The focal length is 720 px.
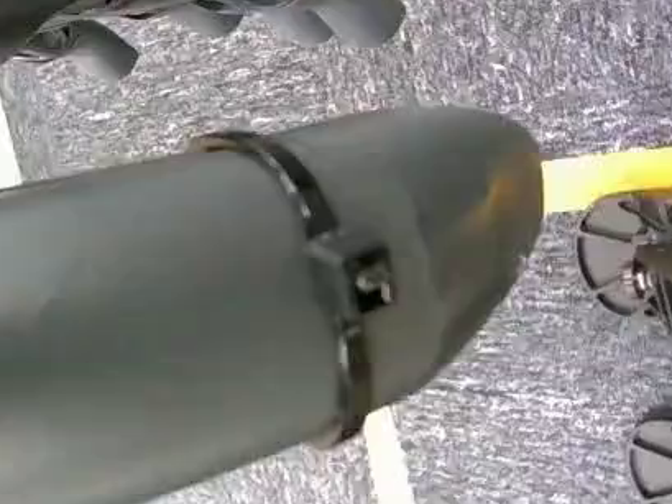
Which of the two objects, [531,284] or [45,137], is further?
[45,137]

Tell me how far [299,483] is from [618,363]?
36.9cm

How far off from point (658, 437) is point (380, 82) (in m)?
0.360

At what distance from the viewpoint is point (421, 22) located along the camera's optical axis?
62.3 centimetres

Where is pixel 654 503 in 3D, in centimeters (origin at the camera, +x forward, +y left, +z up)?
(61.4, -24.2, -19.4)

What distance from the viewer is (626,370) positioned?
0.613m

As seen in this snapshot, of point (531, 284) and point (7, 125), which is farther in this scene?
point (7, 125)

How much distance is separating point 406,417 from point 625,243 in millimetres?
270

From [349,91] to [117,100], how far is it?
0.319 m

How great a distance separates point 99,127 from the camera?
2.810 ft

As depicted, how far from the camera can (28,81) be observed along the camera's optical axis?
35.82 inches

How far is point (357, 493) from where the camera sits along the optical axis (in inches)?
30.54

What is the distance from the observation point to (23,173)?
3.139 ft

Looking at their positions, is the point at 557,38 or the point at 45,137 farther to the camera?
the point at 45,137

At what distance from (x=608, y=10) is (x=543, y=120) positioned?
0.299ft

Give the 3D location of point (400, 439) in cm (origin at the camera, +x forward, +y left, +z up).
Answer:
(73.5, -5.9, -18.3)

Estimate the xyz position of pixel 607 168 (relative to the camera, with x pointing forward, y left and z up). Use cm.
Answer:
(57.6, -20.0, 6.4)

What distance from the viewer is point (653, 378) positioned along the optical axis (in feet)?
1.981

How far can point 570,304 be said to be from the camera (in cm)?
62.3

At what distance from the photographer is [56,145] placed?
0.907 meters

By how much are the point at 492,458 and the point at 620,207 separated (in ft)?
0.854
